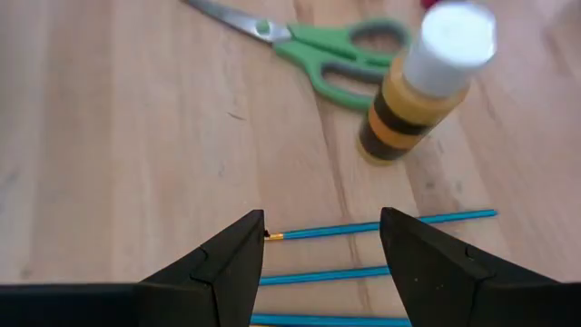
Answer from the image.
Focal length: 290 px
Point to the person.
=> I don't see the person anywhere in the frame.
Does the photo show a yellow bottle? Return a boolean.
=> true
